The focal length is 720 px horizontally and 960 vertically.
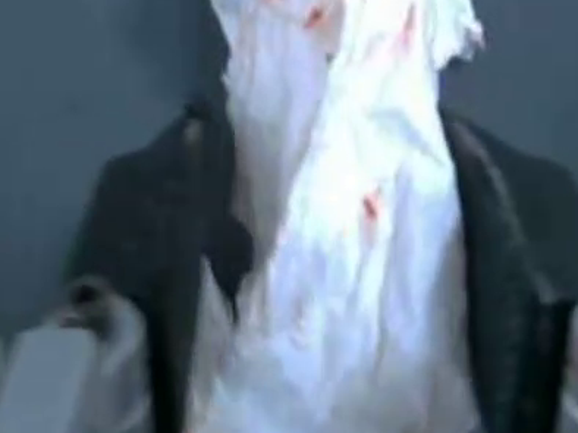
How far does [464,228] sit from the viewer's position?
11.2cm

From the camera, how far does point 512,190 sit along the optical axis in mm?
104

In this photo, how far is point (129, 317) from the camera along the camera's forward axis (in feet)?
0.292

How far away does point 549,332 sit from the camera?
0.299 feet

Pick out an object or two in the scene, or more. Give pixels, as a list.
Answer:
- crumpled white napkin [329, 71]

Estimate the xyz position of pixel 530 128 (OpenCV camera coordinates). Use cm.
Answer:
(4.8, -1.3, 14.3)

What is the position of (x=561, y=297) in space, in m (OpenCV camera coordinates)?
(0.034, 0.007, 0.089)

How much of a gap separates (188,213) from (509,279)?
0.148 ft

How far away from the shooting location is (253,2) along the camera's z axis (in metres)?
0.117

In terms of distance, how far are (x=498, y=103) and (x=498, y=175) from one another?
1.65 inches

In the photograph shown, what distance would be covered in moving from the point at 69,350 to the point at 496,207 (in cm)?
6.0

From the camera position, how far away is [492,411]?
0.102 m

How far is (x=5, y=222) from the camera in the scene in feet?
0.426

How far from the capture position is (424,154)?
0.347ft

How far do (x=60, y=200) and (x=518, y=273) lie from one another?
0.268 feet
